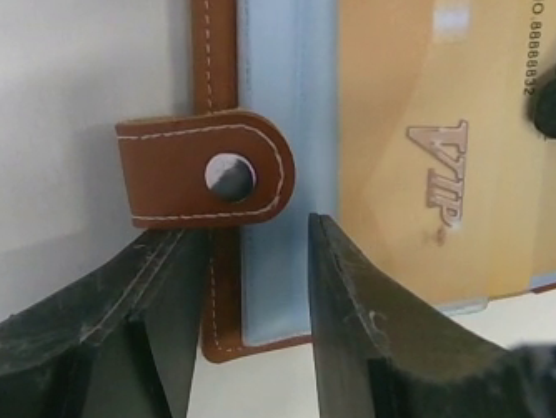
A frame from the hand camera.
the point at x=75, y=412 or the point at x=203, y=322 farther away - The point at x=203, y=322
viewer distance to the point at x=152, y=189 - 12.5 centimeters
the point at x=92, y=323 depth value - 8.3 centimeters
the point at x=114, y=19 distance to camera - 12.9 centimeters
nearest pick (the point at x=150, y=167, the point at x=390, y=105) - The point at x=150, y=167
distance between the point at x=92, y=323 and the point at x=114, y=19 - 7.0 centimeters
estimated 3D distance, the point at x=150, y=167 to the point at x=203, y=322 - 5.1 centimeters
